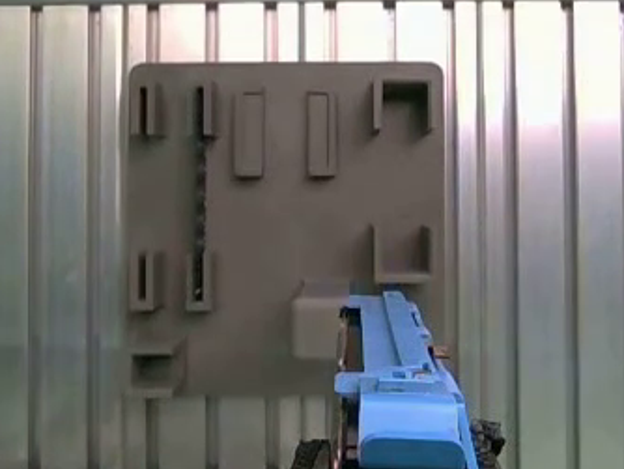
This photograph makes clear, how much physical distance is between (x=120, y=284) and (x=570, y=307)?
0.978ft

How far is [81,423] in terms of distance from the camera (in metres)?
0.507

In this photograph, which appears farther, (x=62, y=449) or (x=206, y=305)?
(x=62, y=449)

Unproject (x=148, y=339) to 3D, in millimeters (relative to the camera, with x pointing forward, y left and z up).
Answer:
(490, 104, -66)

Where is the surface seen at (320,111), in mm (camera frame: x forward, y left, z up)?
(470, -6, 79)

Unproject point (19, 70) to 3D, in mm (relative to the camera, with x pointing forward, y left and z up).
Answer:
(495, 195, 111)

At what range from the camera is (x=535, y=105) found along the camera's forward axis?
18.96 inches

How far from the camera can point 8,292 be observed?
504 mm

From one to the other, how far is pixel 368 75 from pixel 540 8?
12.5 cm

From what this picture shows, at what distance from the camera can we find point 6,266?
503 millimetres

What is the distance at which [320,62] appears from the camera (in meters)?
0.475

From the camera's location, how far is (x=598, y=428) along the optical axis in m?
0.494

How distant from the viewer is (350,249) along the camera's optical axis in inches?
19.02

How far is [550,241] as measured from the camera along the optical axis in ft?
1.598

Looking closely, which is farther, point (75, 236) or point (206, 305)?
point (75, 236)

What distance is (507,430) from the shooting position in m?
0.497

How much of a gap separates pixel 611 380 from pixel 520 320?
73 mm

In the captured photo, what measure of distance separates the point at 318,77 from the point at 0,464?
1.080 ft

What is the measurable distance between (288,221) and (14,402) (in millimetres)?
218

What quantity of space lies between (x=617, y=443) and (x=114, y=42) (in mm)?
428
